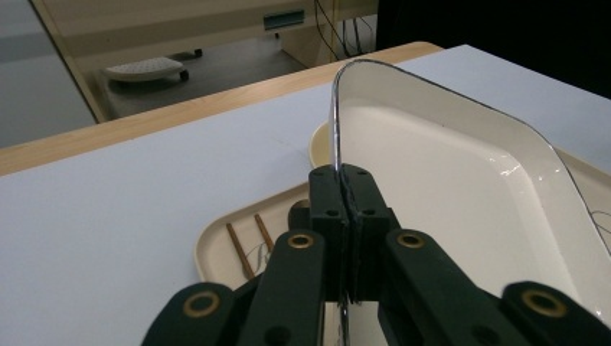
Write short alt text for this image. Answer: A black robotic gripper holds a white, dark-rimmed tray upright over a table.
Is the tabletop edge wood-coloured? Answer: Yes, light wood.
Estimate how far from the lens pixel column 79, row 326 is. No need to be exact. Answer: 21 cm.
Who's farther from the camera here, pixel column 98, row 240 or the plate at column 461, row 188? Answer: Pixel column 98, row 240.
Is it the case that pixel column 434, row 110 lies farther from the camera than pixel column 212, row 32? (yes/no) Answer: No.
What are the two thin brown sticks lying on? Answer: a beige tray
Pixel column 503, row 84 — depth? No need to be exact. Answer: 47 cm.
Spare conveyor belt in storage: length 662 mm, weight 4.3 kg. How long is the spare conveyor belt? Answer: 662 mm
